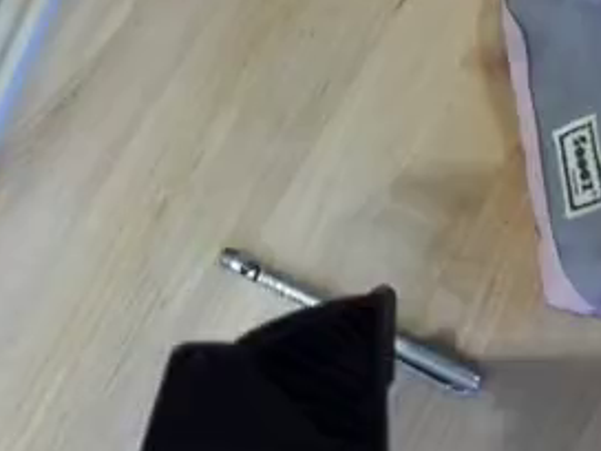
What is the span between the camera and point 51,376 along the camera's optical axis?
0.424 m

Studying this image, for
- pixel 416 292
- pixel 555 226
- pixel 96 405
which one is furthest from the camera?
pixel 96 405

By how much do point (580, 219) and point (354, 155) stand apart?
130 mm

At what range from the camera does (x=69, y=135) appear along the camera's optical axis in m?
0.458

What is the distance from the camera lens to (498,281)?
372mm

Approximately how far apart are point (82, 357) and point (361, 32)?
0.721 ft

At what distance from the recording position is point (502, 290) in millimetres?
370

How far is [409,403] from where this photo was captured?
369mm

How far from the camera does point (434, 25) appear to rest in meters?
0.414

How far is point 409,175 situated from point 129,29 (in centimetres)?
18.3

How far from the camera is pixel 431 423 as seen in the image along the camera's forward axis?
36.4 centimetres

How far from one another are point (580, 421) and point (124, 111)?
28.5cm

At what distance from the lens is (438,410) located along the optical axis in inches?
14.35

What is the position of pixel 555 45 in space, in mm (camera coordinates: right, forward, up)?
(108, 334, 76)

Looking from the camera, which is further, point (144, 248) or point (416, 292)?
point (144, 248)

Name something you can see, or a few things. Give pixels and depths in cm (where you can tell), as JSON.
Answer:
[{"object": "silvery pen", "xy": [350, 319]}, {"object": "counter", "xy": [138, 113], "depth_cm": 45.0}]

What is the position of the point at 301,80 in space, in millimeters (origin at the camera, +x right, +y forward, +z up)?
(2, 428, 76)

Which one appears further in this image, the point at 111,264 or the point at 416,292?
the point at 111,264
